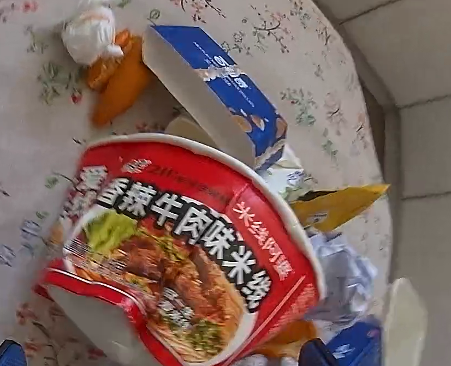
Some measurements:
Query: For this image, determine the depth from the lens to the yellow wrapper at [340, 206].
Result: ~23.5 cm
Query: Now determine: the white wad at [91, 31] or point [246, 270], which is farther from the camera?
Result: the white wad at [91, 31]
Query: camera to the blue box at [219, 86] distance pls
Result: ~18.1 cm
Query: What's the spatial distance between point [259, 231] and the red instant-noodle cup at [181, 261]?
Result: ~3.6 cm
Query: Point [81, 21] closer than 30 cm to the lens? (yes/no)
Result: yes
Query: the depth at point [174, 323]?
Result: ~11.2 cm
